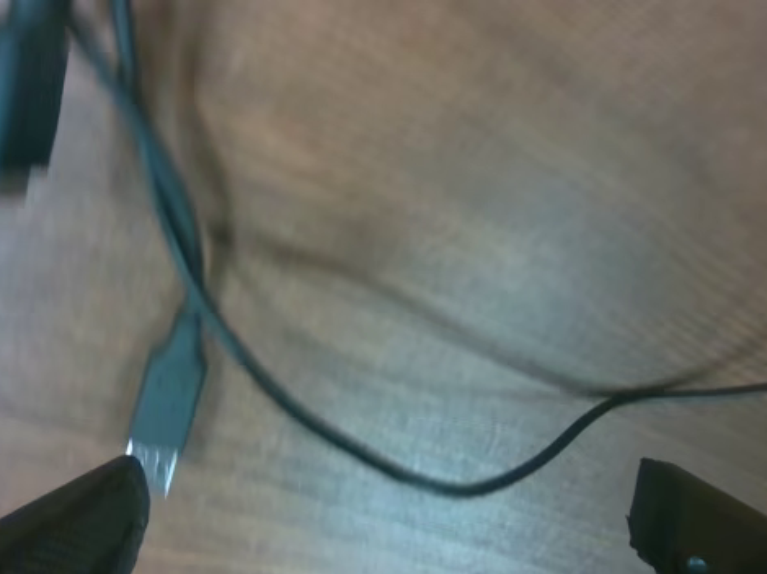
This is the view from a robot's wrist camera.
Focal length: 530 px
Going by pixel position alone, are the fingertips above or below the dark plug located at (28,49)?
In the camera image, the fingertips are below the dark plug located at (28,49).
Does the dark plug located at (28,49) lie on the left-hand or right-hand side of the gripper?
Looks like left.
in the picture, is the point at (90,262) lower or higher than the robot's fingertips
In the picture, the point at (90,262) appears higher than the robot's fingertips.
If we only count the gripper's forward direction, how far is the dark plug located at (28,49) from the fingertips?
Around 22 millimeters forward.
